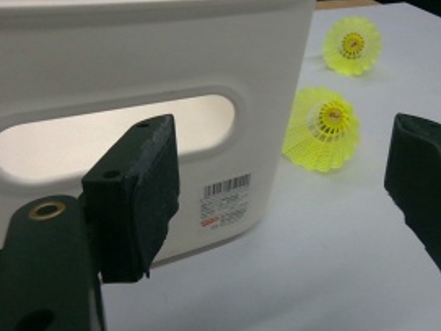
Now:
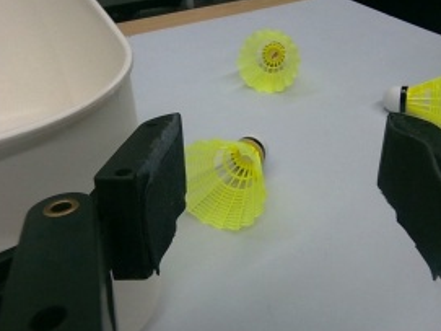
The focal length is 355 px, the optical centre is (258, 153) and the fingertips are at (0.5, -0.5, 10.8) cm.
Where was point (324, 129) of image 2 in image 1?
[399, 109]
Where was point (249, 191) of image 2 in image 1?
[335, 144]
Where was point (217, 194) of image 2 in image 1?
[307, 144]
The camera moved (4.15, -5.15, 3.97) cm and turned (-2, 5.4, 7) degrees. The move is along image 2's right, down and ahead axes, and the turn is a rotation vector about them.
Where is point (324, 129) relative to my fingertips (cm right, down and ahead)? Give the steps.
Same point in image 1: (399, 109)
Lens distortion: small
With the camera's turn undone = (399, 109) rotated by (2, -5.4, -7) degrees = (355, 84)
Shift in y = 84 − 129 = -45 px
Pixels from centre = 84 − 153 = -69 px
Depth = (focal length × move down − pixels from centre × move ahead) / shift = (355 × (-5.15) − (-69) × 3.97) / (-45) = (-1828.25 − (-273.93)) / (-45) = -1554.32 / (-45) = 34.5 cm
Right of the camera = (x − centre x) × depth / focal length = (324 − 258) × 34.5 / 355 = 6.4 cm
Down from the camera = (y − centre y) × depth / focal length = (129 − 153) × 34.5 / 355 = -2.3 cm
Offset = (right, down, depth) − fingertips = (6.4, -2.3, 34.5) − (0.5, -0.5, 10.8) = (5.9, -1.8, 23.7) cm
Between the fingers? no
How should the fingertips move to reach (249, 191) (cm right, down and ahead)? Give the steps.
Same point in image 1: (335, 144)
Lens distortion: small
With the camera's turn undone = (335, 144) rotated by (2, -5.4, -7) degrees = (298, 125)
Shift in y = 125 − 191 = -66 px
Pixels from centre = 125 − 153 = -28 px
Depth = (focal length × move down − pixels from centre × move ahead) / shift = (355 × (-5.15) − (-28) × 3.97) / (-66) = (-1828.25 − (-111.16)) / (-66) = -1717.09 / (-66) = 26.0 cm
Right of the camera = (x − centre x) × depth / focal length = (249 − 258) × 26.0 / 355 = -0.7 cm
Down from the camera = (y − centre y) × depth / focal length = (191 − 153) × 26.0 / 355 = 2.8 cm
Offset = (right, down, depth) − fingertips = (-0.7, 2.8, 26.0) − (0.5, -0.5, 10.8) = (-1.2, 3.3, 15.2) cm
Between the fingers? no
